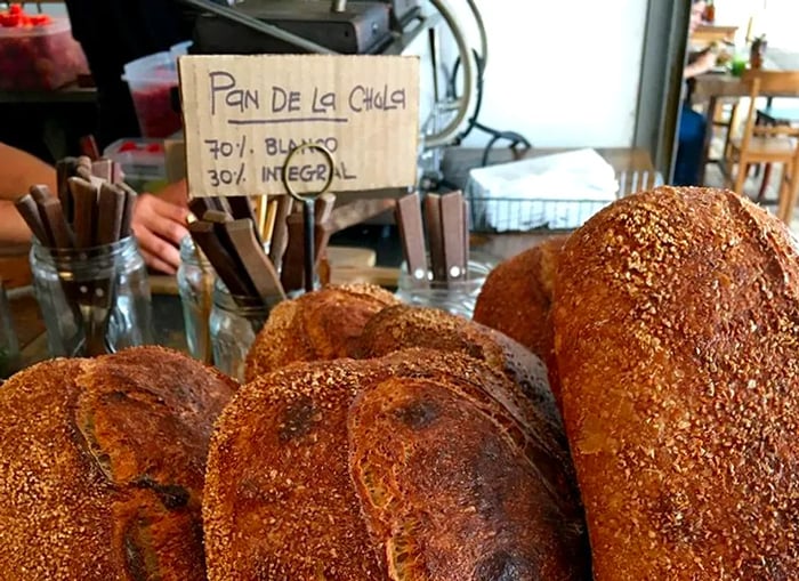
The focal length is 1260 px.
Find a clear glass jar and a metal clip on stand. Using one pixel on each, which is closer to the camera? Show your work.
Clear glass jar: at (196, 298), depth ≈ 121.4 cm
Metal clip on stand: at (308, 207), depth ≈ 108.2 cm
Depths: 108.2 < 121.4
Closer to the camera: metal clip on stand
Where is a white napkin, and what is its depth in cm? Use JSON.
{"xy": [542, 191], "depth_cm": 177.4}
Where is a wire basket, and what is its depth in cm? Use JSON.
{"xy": [549, 208], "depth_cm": 174.2}
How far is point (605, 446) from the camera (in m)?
0.770
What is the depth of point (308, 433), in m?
0.802
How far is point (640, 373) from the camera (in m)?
0.769
